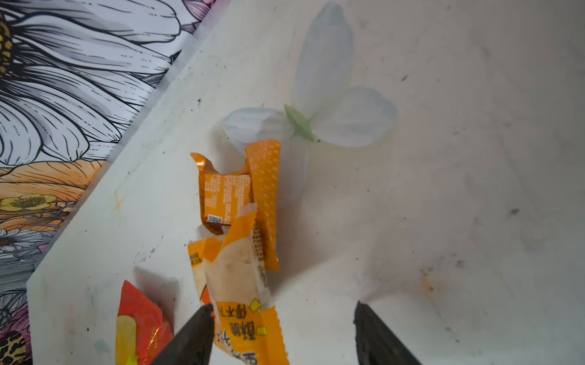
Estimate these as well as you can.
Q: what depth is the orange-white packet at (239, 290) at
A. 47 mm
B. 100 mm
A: B. 100 mm
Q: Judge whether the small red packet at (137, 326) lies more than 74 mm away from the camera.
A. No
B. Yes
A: B. Yes
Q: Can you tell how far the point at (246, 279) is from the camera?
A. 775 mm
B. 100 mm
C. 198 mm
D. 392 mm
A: B. 100 mm
